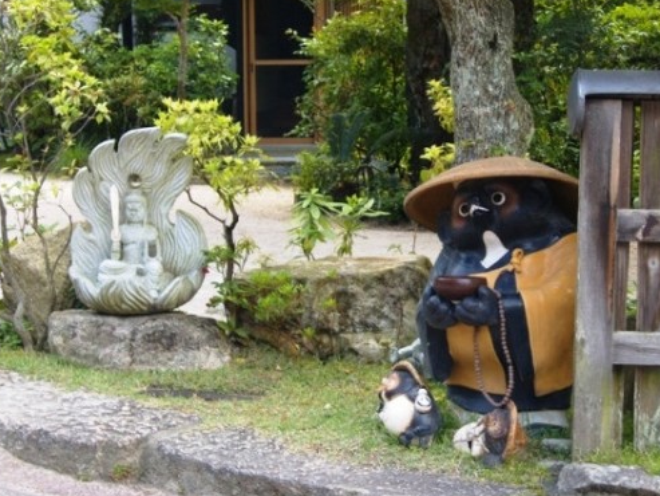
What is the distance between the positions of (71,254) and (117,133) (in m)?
10.4

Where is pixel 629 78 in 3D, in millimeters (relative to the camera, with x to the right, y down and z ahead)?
(1041, -588, 4507)

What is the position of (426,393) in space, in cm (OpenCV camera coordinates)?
(38, 57, 507)

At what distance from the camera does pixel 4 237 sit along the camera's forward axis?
280 inches

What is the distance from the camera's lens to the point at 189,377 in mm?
6472

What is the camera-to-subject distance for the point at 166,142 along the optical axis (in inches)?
265

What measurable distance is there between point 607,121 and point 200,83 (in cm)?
1302

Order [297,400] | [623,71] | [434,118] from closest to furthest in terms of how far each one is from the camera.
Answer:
[623,71] → [297,400] → [434,118]

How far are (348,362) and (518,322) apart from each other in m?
1.97

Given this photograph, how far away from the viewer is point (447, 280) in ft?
16.3

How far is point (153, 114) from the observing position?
1623 centimetres

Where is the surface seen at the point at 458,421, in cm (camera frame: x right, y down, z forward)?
(52, 70, 523)

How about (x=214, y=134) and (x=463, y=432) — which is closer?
(x=463, y=432)

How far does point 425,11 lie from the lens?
12.6 meters

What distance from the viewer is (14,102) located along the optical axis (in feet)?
23.2

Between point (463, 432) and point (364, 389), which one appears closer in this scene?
point (463, 432)

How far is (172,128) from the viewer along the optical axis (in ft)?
22.2

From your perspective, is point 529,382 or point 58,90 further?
point 58,90

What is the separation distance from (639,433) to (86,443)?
2.23 metres

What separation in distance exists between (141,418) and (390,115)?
8667mm

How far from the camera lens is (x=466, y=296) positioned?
16.3 feet

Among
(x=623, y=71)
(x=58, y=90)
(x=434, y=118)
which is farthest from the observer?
(x=434, y=118)

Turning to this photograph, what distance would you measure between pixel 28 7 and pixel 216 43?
35.2ft
